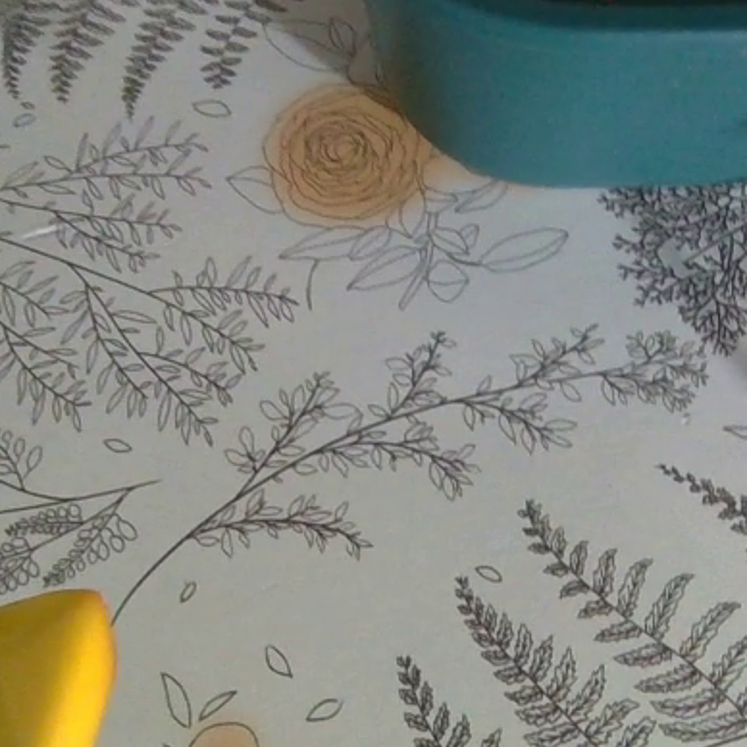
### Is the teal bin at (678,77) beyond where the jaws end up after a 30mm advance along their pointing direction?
yes

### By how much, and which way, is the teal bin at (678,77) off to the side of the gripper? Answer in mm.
right 37mm

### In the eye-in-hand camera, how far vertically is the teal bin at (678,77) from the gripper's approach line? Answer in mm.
up 58mm

